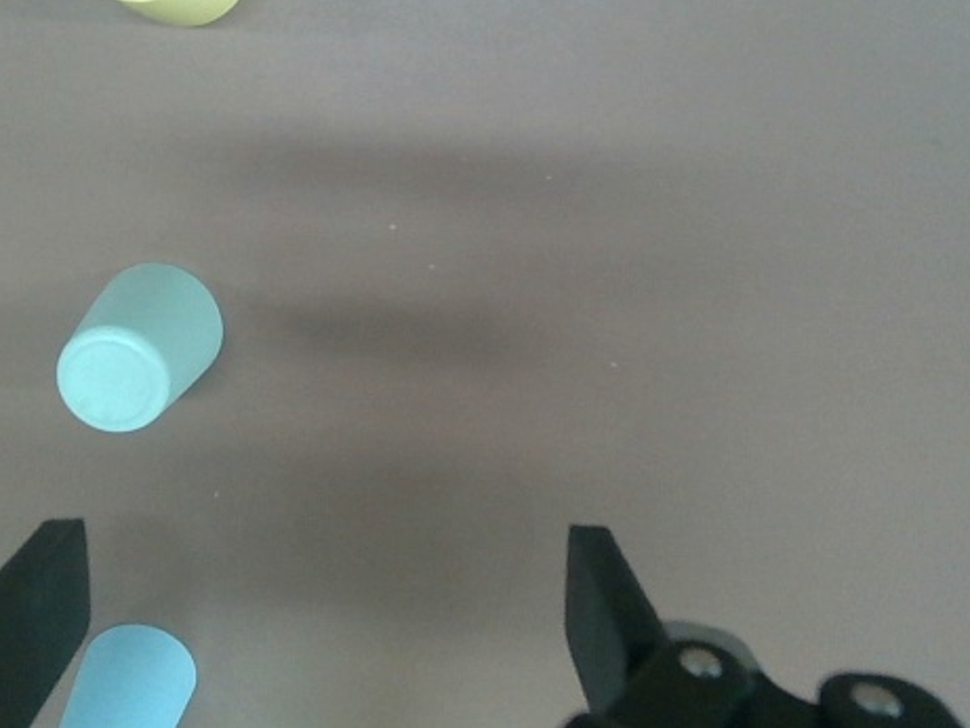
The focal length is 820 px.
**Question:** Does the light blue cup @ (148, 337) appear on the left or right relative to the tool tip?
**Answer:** left

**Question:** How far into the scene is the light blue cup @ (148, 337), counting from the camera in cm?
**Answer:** 39.5

